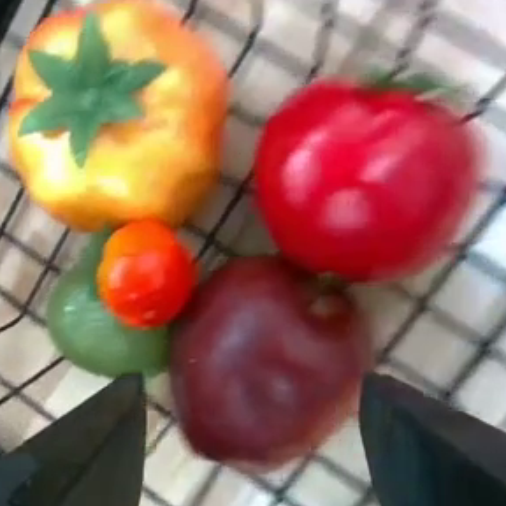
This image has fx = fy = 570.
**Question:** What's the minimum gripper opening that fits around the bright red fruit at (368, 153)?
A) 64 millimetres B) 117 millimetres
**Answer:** A

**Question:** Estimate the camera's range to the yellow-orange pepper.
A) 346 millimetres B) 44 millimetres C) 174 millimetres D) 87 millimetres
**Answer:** C

